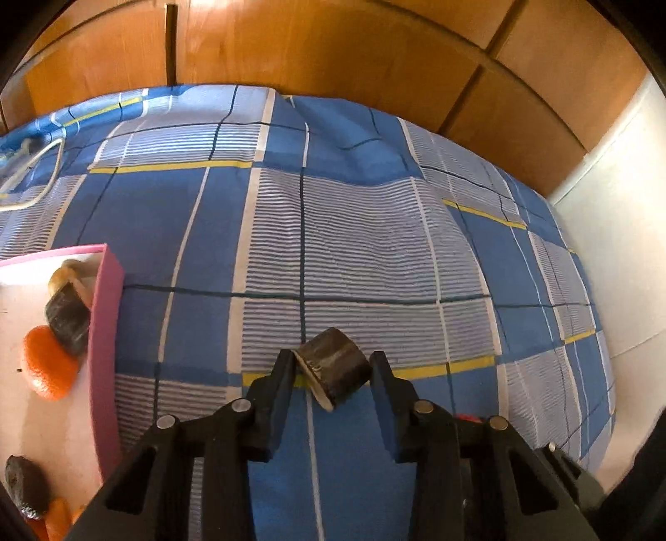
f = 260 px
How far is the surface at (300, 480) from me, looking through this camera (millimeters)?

100

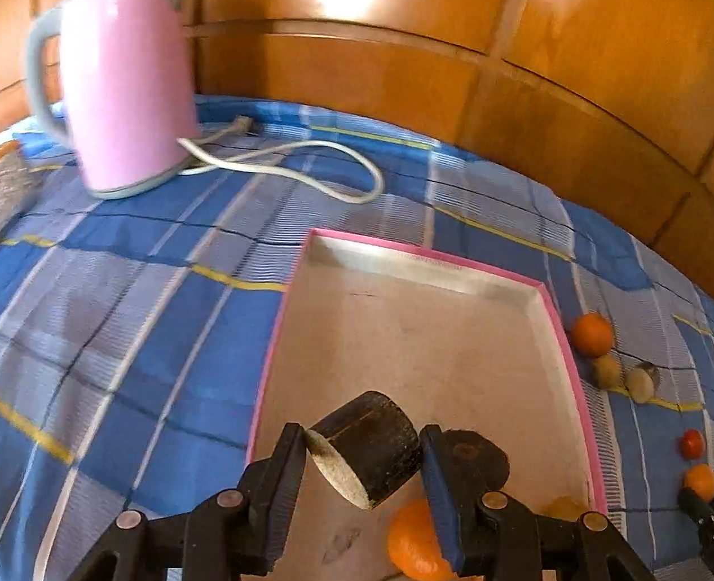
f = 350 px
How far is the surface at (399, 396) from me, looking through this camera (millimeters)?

188

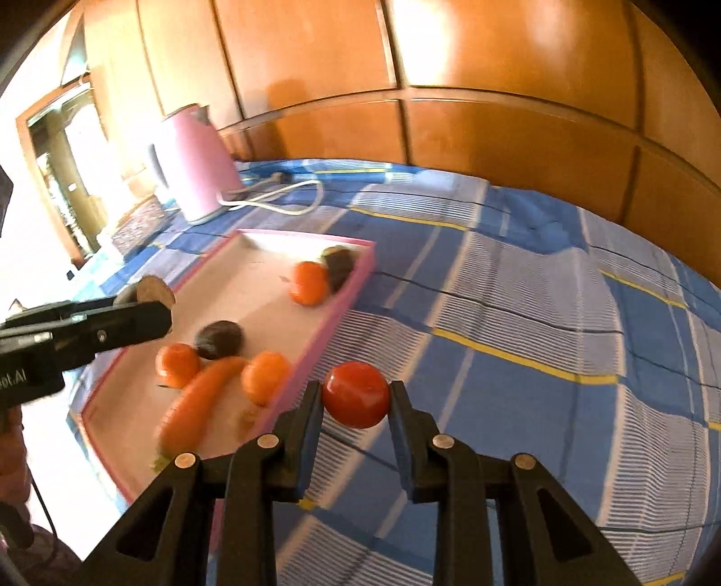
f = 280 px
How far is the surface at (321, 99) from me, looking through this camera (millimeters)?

395

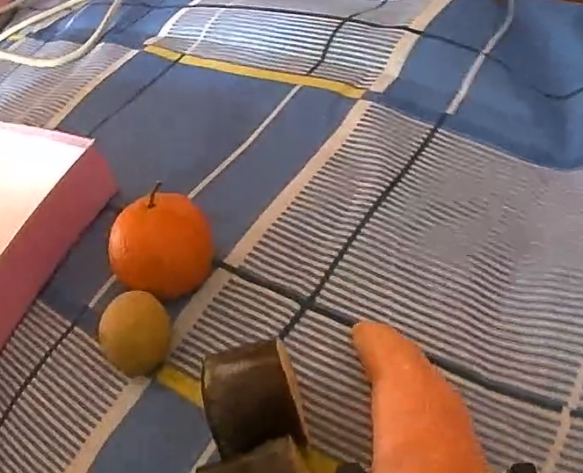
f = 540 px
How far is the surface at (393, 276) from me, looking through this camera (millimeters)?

186

